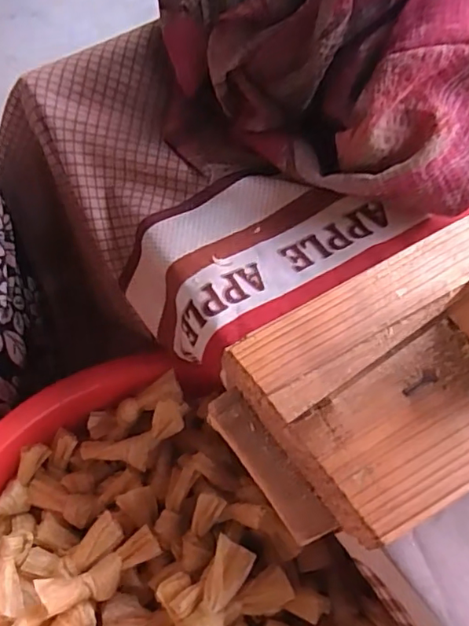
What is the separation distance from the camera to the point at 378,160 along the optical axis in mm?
278

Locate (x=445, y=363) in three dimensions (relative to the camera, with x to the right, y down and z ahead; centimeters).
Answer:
(7.6, 2.0, 22.0)

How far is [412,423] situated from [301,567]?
5.66 inches

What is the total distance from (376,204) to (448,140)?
0.139 feet

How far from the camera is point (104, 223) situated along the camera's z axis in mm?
297

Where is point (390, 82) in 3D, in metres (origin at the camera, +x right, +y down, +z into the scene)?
(0.062, -0.094, 0.258)

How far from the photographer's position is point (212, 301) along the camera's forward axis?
0.270m

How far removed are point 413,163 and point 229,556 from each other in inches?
7.98

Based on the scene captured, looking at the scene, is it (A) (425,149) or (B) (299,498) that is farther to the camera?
(A) (425,149)

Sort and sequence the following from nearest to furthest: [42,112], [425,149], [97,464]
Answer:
[425,149], [42,112], [97,464]

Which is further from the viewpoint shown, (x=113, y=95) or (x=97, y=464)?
(x=97, y=464)

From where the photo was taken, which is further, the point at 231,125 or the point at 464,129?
the point at 231,125

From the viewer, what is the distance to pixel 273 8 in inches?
10.69

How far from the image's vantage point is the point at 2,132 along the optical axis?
32.7 cm

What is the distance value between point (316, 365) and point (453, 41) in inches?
5.95

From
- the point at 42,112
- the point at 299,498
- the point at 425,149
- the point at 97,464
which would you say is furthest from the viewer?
the point at 97,464

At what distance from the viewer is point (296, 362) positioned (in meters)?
0.214

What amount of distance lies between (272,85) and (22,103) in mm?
134

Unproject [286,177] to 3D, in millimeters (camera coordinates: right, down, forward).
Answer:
(24, -67, 303)

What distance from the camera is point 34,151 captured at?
1.086 feet

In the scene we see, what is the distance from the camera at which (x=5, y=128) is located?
0.324 m

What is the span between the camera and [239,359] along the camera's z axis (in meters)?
0.213
